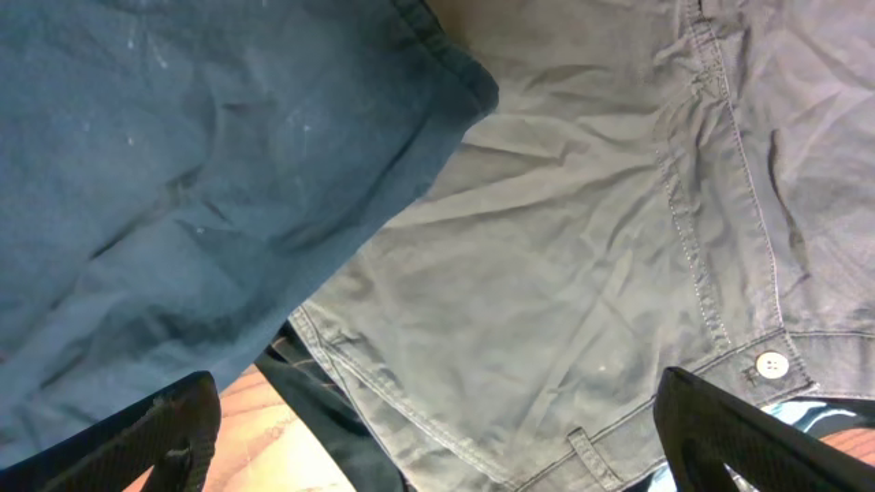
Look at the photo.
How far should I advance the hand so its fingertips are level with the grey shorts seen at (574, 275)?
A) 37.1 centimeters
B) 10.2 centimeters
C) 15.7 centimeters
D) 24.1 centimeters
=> C) 15.7 centimeters
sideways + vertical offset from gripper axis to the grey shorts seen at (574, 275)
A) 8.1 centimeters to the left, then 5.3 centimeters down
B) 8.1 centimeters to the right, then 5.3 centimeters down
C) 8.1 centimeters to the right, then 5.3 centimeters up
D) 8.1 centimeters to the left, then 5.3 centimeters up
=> B) 8.1 centimeters to the right, then 5.3 centimeters down
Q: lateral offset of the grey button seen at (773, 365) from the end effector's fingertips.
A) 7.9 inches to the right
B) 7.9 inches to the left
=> A) 7.9 inches to the right
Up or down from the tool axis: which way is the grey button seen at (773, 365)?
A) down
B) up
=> A) down
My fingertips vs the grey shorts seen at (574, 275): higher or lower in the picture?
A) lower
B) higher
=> A) lower
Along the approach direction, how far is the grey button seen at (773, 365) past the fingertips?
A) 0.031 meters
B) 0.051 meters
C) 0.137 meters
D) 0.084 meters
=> C) 0.137 meters
